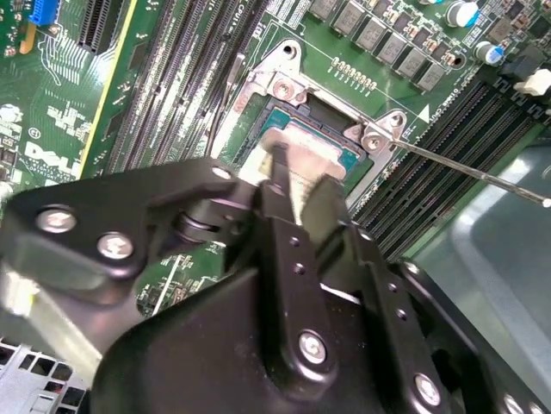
<question>Ranking the cpu at (303, 156) and the thin lever rod at (464, 170) by distance from the camera, which comes out farther?</question>
<answer>The cpu.</answer>
<question>Does the gap between the lens and pixel (275, 263) exceed 60mm? (yes/no)</question>
<answer>Yes.</answer>
<question>What is the distance between the camera and pixel (455, 148) in millimetres?</question>
<answer>156mm.</answer>
<question>Estimate, in the real 3D scene, the distance from pixel (422, 180) to the thin lever rod at (464, 170). (Unit: millimetres)</question>
<answer>54mm.</answer>
<question>What distance separates pixel (497, 366) from the camera in millimetres?</question>
<answer>86mm.</answer>
